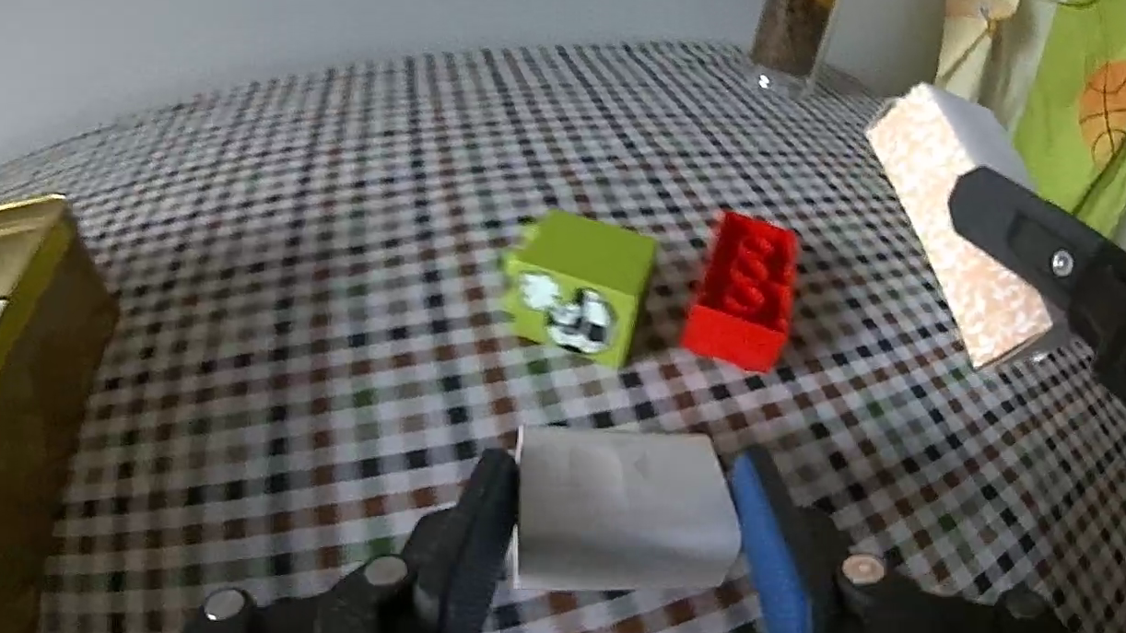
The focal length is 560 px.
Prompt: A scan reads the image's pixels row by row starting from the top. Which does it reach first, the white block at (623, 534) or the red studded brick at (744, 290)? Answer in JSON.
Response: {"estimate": "the red studded brick"}

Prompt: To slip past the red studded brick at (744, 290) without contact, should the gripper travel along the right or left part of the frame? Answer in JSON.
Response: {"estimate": "left"}

